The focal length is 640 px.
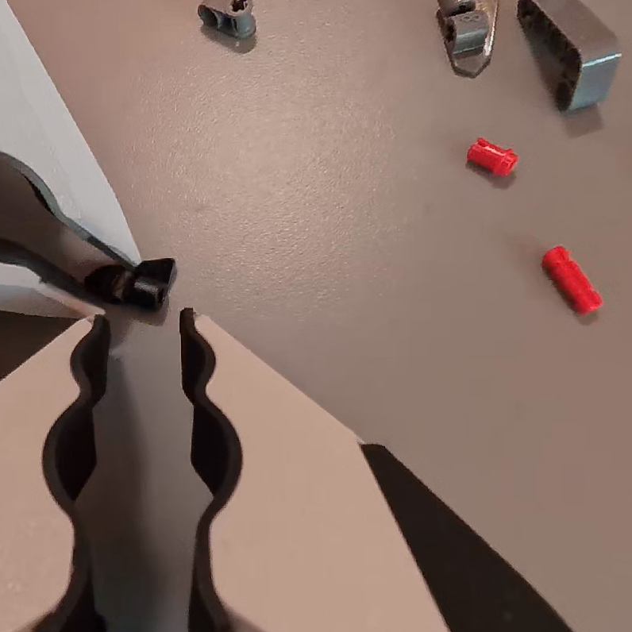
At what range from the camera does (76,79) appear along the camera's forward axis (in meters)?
0.180

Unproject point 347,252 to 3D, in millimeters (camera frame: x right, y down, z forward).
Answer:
(5, -14, 163)

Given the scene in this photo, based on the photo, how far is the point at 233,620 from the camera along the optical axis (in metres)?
0.066

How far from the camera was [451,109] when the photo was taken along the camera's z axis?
176mm

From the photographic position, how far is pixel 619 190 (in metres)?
0.169

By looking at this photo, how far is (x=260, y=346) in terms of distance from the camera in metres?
0.155

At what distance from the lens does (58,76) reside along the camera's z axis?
0.180m

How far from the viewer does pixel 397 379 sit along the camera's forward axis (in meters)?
0.153

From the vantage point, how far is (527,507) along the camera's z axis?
0.145 meters

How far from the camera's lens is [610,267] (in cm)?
16.3
